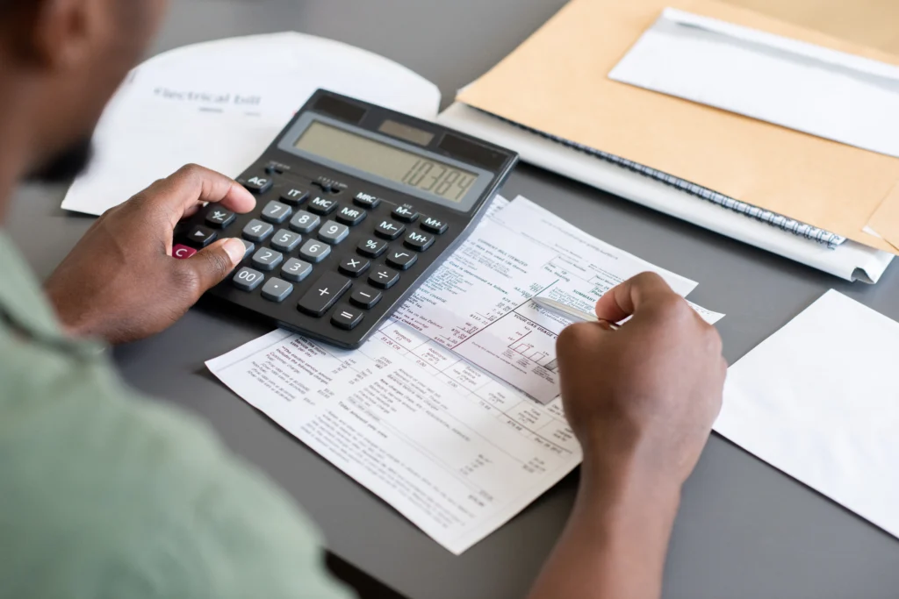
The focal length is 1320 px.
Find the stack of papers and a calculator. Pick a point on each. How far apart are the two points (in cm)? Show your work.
Stack of papers: at (451, 377), depth: about 70.4 cm
Calculator: at (348, 217), depth: about 76.6 cm
Gap in the image plane: about 10.8 cm
Depth gap = 76.6 - 70.4 = 6.2 cm
Total distance = sqrt(gap in the image plane^2 + depth gap^2) = sqrt(10.8^2 + 6.2^2) = 12.5 cm
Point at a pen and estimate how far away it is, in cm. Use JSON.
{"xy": [568, 310], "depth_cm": 73.7}
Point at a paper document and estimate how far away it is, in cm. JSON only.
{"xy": [226, 108], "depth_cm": 89.4}
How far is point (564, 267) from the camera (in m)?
0.777
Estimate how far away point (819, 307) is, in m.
0.760
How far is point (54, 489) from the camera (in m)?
0.470
